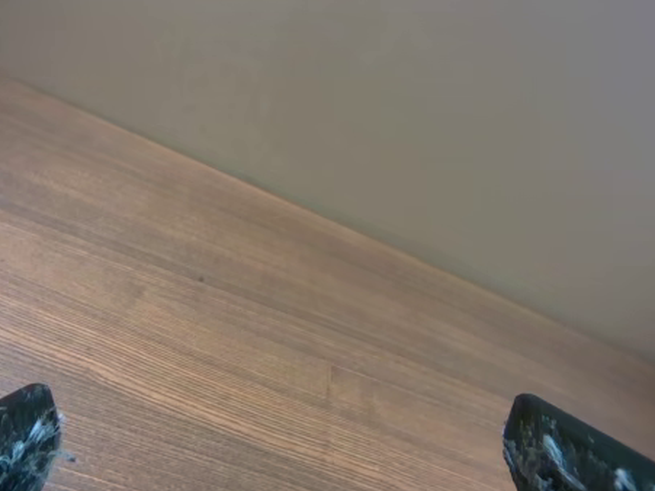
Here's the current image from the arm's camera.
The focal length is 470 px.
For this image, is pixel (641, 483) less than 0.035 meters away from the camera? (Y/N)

N

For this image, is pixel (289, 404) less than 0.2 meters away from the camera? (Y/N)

N

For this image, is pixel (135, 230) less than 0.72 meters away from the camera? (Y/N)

Y

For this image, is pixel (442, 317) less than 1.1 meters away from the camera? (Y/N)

Y

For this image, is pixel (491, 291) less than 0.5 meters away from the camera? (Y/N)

N

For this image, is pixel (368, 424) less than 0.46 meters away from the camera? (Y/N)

Y

